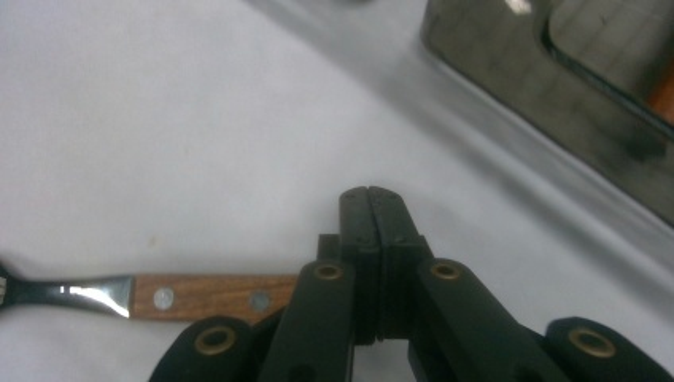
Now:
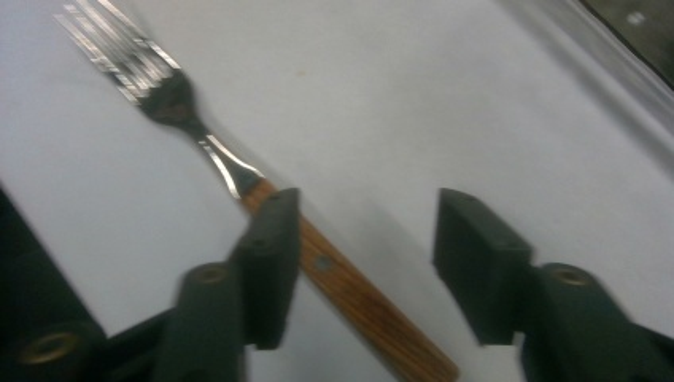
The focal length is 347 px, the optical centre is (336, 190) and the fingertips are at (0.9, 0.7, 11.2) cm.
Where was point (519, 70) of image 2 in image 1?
[430, 190]
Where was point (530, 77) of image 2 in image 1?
[445, 196]
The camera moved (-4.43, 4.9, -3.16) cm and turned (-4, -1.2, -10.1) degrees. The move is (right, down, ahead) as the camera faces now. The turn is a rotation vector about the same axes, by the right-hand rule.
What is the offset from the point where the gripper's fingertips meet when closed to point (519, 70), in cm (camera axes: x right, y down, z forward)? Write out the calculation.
In image 1: (430, 190)
Lens distortion: small
With the camera's turn undone = (430, 190) rotated by (4, 1.2, 10.1) degrees = (439, 183)
Shift in y = 183 − 70 = 113 px
Pixels from centre = 183 − 190 = -7 px
Depth = (focal length × move down − pixels from centre × move ahead) ÷ shift = (347 × 4.9 − (-7) × (-3.16)) ÷ 113 = (1700.3 − 22.12) ÷ 113 = 1678.18 ÷ 113 = 14.9 cm
Right of the camera = (x − centre x) × depth ÷ focal length = (519 − 336) × 14.9 ÷ 347 = 7.9 cm
Down from the camera = (y − centre y) × depth ÷ focal length = (70 − 190) × 14.9 ÷ 347 = -5.2 cm
Offset = (right, down, depth) − fingertips = (7.9, -5.2, 14.9) − (0.9, 0.7, 11.2) = (7.0, -5.9, 3.7) cm
Between the fingers? no
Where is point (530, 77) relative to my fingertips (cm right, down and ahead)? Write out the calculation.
In image 1: (445, 196)
Lens distortion: small
With the camera's turn undone = (445, 196) rotated by (4, 1.2, 10.1) degrees = (452, 192)
Shift in y = 192 − 77 = 115 px
Pixels from centre = 192 − 190 = 2 px
Depth = (focal length × move down − pixels from centre × move ahead) ÷ shift = (347 × 4.9 − 2 × (-3.16)) ÷ 115 = (1700.3 − (-6.32)) ÷ 115 = 1706.62 ÷ 115 = 14.8 cm
Right of the camera = (x − centre x) × depth ÷ focal length = (530 − 336) × 14.8 ÷ 347 = 8.3 cm
Down from the camera = (y − centre y) × depth ÷ focal length = (77 − 190) × 14.8 ÷ 347 = -4.8 cm
Offset = (right, down, depth) − fingertips = (8.3, -4.8, 14.8) − (0.9, 0.7, 11.2) = (7.4, -5.5, 3.6) cm
Between the fingers? no
